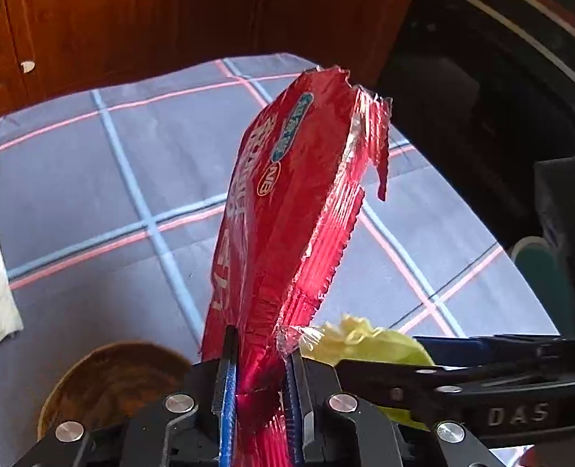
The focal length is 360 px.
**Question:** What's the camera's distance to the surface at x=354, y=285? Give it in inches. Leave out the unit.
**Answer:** 10.3

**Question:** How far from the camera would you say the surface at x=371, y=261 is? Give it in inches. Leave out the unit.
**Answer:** 10.9

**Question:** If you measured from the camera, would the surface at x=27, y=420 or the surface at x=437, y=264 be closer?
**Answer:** surface at x=27, y=420

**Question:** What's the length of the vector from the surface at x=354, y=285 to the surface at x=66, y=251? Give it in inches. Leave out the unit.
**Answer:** 8.4

